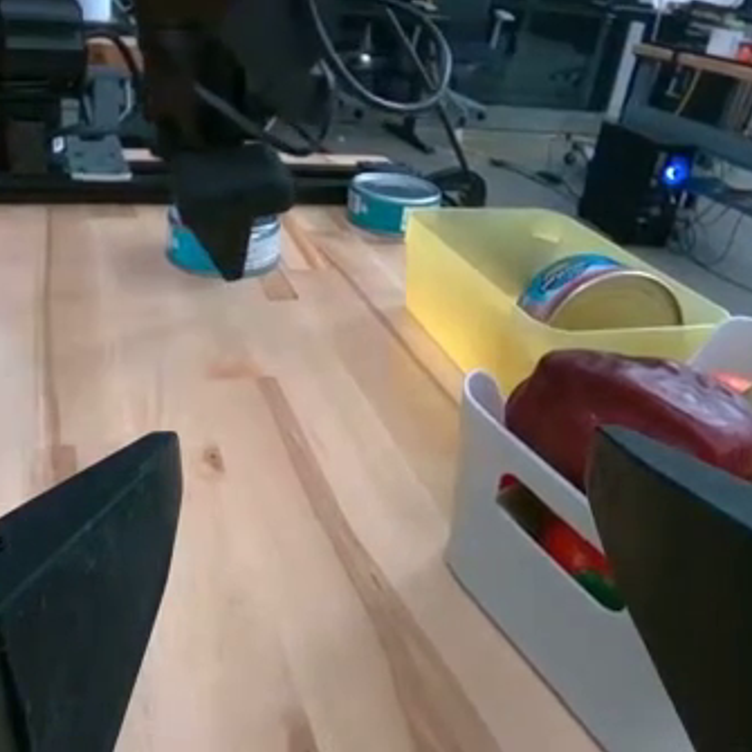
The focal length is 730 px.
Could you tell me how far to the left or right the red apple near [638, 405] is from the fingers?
82 mm right
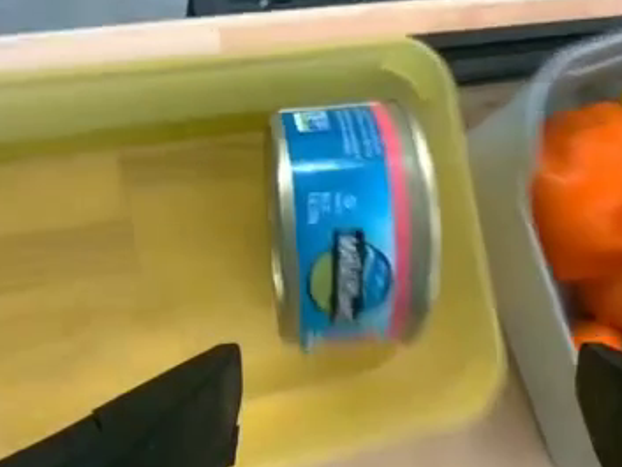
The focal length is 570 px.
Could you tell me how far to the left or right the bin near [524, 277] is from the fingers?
53 mm right
